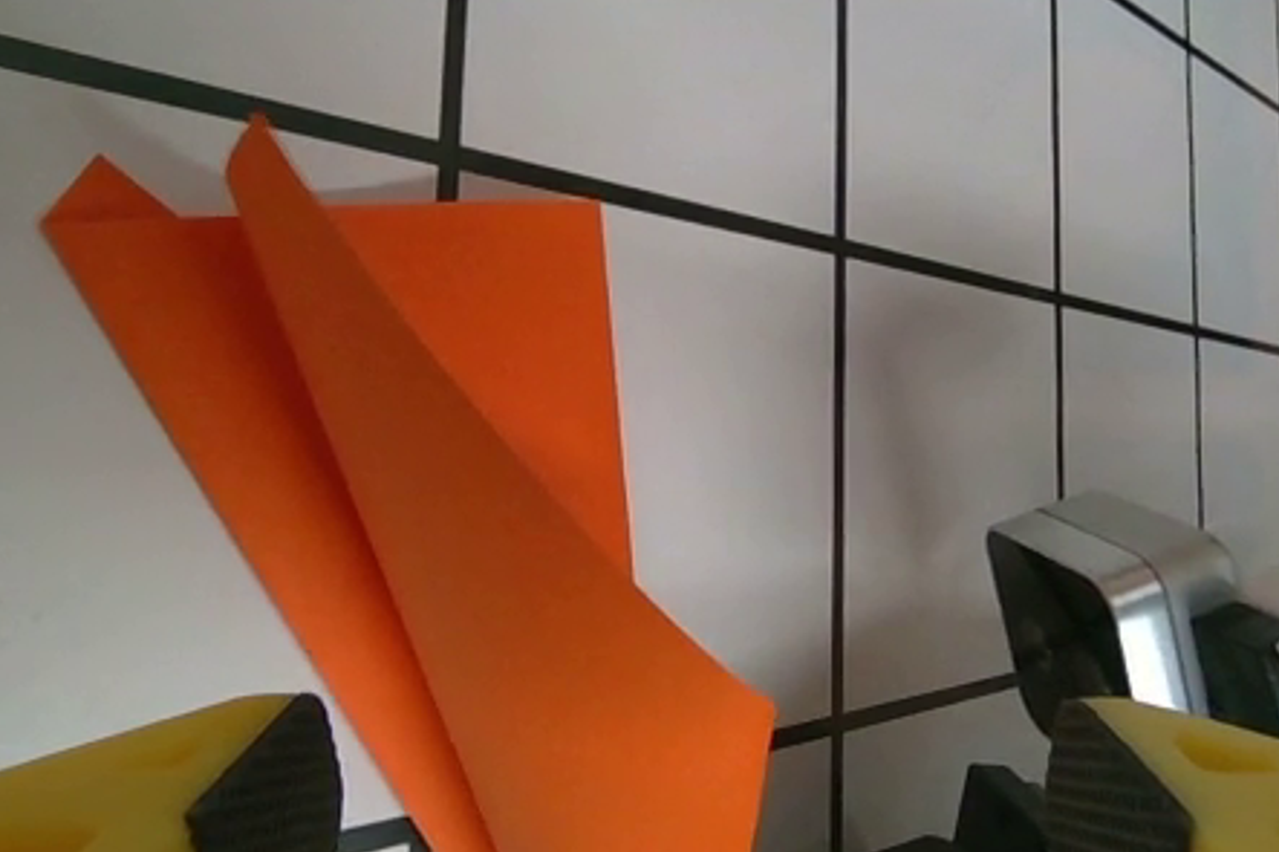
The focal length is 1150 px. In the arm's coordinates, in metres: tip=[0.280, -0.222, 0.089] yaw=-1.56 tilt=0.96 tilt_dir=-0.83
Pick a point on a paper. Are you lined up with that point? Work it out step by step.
Paper: pixel (480, 501)
Where the gripper would land if it went straight down: (241, 644)
Error right in the picture ≈ 0.014 m
Error up in the picture ≈ 0.019 m
Picture right, in the arm's axes = (cos(yaw), sin(yaw)) = (cos(-1.56), sin(-1.56)) = (0.011, -1.000)
Picture up, in the arm's axes = (-sin(yaw), cos(yaw)) = (1.000, 0.011)
Move = error right × picture right + error up × picture up = 0.014 × (0.011, -1.000) + 0.019 × (1.000, 0.011) = (0.019, -0.014) m
New position = tip + move = (0.280, -0.222) + (0.019, -0.014) = (0.299, -0.236) m
Distance to move = √(0.019² + (-0.014)²) = 0.024 m
Lined up (within 0.02 m)? 0.024 ≥ 0.02, so no
